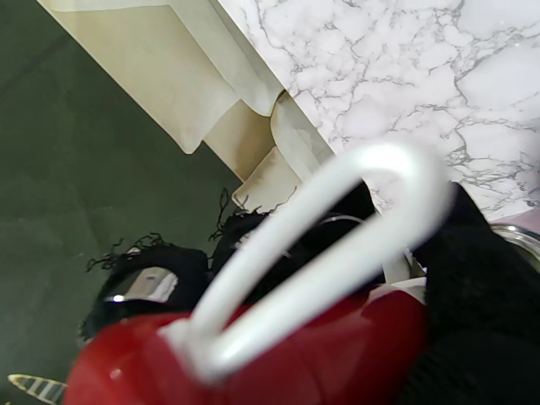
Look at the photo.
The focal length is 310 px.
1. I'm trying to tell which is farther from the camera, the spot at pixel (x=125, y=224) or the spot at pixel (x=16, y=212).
spot at pixel (x=125, y=224)
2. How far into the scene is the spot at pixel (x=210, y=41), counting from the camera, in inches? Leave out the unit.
20.9
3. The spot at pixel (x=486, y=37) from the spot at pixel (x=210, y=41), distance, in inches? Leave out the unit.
16.8
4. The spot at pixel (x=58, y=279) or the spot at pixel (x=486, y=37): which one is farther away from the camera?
spot at pixel (x=58, y=279)
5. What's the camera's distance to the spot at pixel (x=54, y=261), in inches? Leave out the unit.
18.7
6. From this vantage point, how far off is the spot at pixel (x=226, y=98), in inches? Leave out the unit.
22.8
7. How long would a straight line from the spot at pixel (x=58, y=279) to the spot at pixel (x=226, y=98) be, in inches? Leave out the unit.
16.0
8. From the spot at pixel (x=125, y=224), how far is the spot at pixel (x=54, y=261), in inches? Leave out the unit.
4.3
